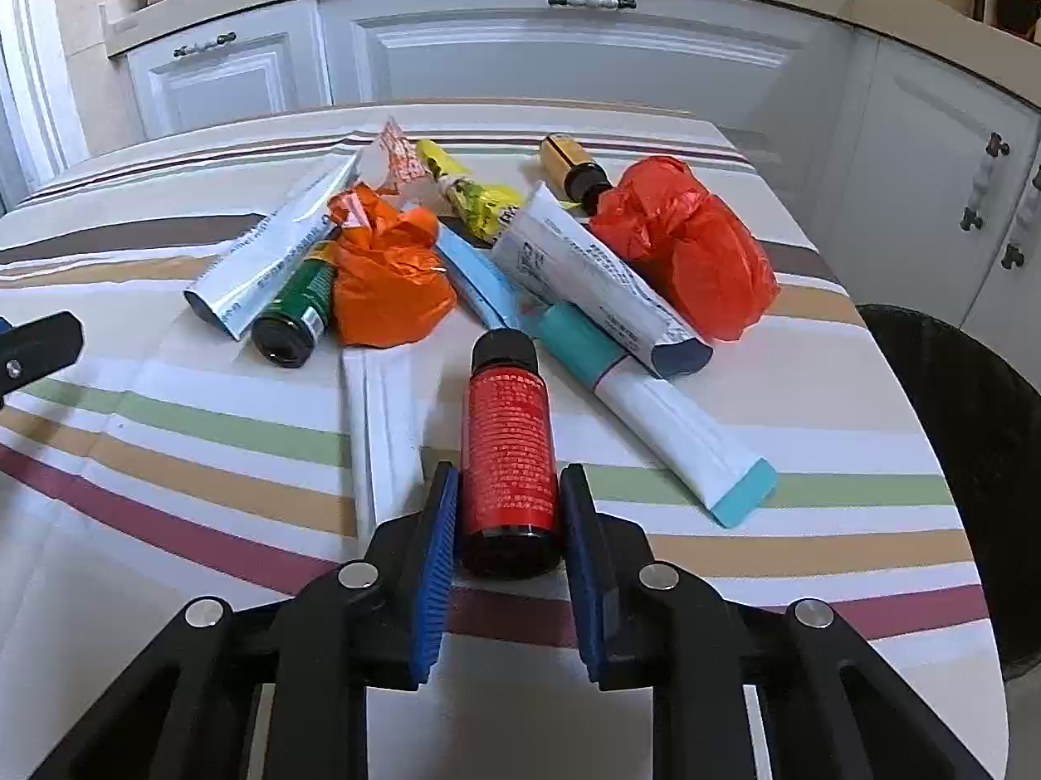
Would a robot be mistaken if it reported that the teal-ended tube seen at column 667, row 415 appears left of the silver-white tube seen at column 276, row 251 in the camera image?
yes
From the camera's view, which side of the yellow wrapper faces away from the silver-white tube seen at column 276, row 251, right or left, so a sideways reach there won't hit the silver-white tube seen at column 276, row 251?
right
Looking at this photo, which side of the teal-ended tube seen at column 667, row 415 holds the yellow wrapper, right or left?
left
